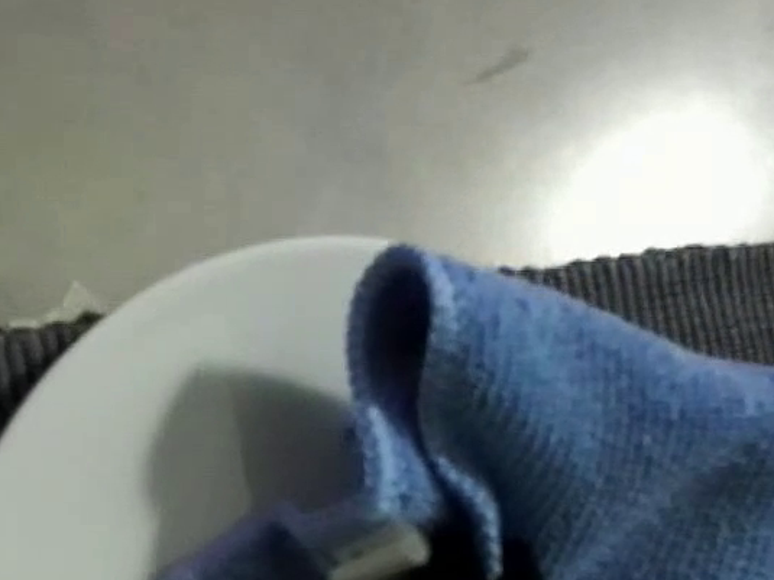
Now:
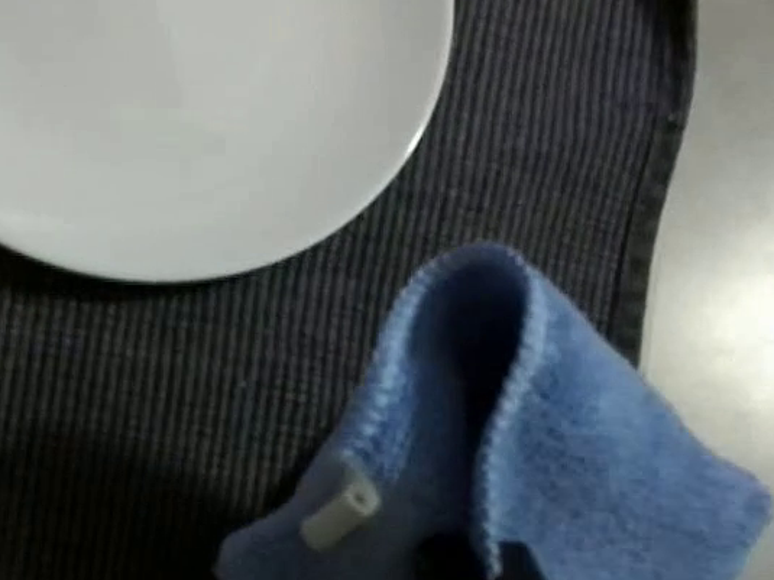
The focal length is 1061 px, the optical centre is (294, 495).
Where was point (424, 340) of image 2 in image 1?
moved
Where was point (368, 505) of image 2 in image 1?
moved
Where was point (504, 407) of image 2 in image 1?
moved
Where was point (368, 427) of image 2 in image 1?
moved
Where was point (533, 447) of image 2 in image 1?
moved
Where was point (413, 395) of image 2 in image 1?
moved
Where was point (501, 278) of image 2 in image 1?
moved
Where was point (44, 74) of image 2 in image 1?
out of view
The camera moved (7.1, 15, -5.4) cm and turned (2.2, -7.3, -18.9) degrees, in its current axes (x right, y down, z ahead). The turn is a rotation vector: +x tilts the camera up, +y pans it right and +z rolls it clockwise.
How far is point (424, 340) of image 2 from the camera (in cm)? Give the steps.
Match in image 1: it moved, so can't triangulate
Depth by eye ≈ 16.1 cm
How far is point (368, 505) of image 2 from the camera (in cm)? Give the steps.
Match in image 1: it moved, so can't triangulate
Depth by eye ≈ 16.0 cm
